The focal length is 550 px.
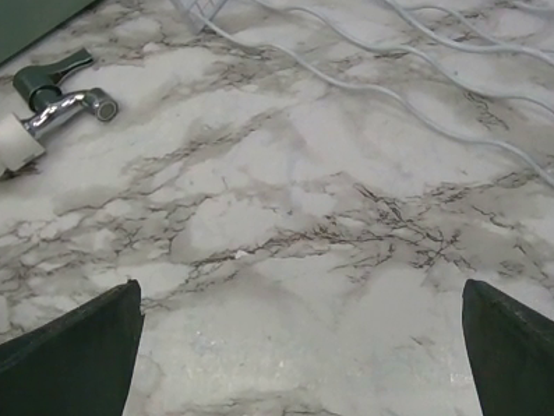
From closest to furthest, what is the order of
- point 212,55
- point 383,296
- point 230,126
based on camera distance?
point 383,296 < point 230,126 < point 212,55

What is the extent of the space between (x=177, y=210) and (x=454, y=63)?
229 millimetres

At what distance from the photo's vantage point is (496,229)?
0.341 meters

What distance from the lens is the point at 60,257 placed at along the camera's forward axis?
1.370ft

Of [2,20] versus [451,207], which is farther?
[2,20]

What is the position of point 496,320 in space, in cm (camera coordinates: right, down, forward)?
(4.8, 2.4, 11.5)

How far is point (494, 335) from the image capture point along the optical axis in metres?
0.116

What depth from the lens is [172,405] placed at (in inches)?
13.88

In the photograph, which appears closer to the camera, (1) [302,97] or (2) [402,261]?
(2) [402,261]

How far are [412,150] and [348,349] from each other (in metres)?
0.144

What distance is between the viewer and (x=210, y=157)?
418 millimetres

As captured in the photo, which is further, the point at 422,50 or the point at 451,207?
the point at 422,50

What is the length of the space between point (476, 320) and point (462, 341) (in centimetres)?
20.8

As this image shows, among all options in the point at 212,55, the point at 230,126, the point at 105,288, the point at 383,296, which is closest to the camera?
the point at 383,296

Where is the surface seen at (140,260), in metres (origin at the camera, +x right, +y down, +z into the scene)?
(-0.097, 0.038, 0.400)

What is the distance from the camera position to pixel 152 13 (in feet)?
1.614

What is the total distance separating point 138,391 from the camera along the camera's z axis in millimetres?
362

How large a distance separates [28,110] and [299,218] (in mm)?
264

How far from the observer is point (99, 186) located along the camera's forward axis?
1.423 feet

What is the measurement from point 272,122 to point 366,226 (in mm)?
112

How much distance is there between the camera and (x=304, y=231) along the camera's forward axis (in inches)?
14.78

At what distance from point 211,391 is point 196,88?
23.5cm

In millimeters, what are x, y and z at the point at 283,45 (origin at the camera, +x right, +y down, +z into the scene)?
(6, -129, 441)
